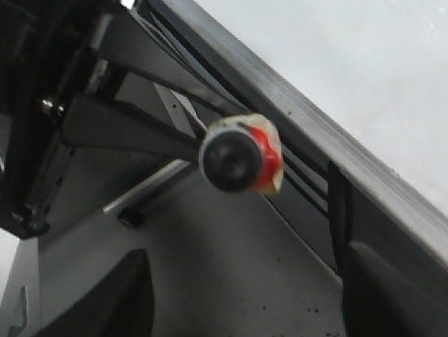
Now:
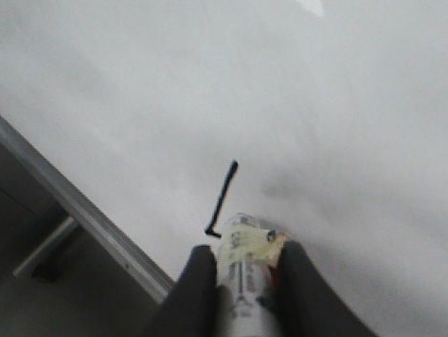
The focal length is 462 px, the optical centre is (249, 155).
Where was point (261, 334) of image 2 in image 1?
out of view
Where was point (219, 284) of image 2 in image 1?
on the gripper
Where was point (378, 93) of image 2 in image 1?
out of view
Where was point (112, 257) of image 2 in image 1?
[275, 108]
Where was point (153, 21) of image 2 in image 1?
out of view
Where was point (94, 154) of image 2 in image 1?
[277, 9]
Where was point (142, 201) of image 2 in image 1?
[321, 49]
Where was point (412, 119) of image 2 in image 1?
out of view
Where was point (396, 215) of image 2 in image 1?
out of view
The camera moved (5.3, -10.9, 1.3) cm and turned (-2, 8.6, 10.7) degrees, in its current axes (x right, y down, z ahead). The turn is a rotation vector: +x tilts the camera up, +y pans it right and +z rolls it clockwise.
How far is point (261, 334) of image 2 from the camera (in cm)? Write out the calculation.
Same point in image 1: out of view, so can't triangulate
Depth ≈ 8.5 cm
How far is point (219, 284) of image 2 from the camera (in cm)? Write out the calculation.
Same point in image 1: it moves with the camera, so can't triangulate
Depth ≈ 10.1 cm
